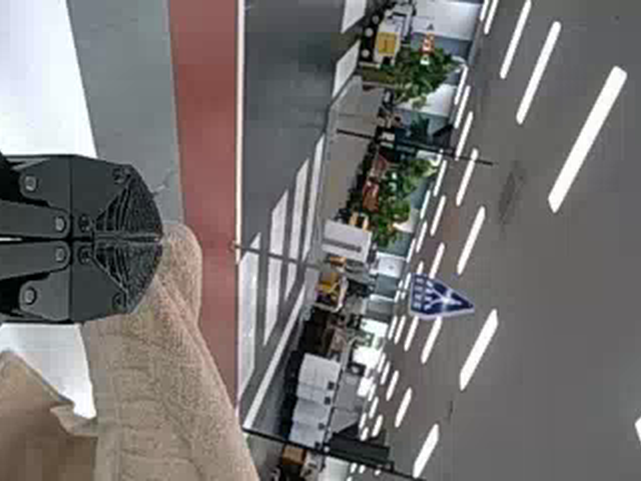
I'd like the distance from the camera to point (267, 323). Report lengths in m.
5.91 metres

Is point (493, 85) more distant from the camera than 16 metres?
nope

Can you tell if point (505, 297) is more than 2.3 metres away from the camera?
yep

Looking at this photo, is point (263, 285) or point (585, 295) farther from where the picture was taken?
point (263, 285)

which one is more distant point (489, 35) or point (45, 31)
point (489, 35)

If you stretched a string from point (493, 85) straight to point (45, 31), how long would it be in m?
9.16 metres

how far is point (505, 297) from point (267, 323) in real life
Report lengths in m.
3.01 metres

